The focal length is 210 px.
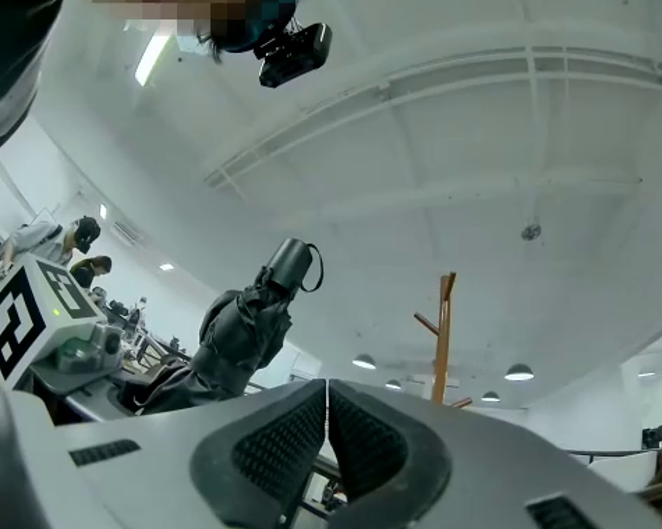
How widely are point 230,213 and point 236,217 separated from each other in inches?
5.12

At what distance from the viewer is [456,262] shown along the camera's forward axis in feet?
9.908

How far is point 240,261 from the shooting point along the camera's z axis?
12.722 ft

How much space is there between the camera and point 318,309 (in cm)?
522.7

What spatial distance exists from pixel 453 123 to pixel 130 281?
258.04 inches

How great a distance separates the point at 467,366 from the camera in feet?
17.165

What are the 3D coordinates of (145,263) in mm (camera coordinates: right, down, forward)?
(-4490, -59, 4080)

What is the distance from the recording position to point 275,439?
0.060m

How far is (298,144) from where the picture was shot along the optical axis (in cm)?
227.6

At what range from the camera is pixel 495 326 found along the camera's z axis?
3706 mm

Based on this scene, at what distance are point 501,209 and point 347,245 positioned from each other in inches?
90.86

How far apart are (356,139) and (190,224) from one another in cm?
292.2

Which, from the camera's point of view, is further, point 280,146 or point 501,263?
point 501,263

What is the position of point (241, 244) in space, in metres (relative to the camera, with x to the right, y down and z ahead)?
(-1.699, -0.395, 3.807)

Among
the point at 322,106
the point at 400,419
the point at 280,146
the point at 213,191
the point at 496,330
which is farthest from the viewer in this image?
the point at 496,330

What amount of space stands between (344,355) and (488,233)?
5.200 meters

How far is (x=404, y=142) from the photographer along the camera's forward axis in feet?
6.521

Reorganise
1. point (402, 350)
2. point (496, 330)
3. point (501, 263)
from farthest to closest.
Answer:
point (402, 350) > point (496, 330) > point (501, 263)

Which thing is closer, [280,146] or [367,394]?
[367,394]

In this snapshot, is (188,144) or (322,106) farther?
(188,144)

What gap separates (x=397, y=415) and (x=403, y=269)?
3710 mm

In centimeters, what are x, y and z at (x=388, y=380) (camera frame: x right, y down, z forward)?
(196.9, 395.4, 644.5)

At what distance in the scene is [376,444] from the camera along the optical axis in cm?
6.1
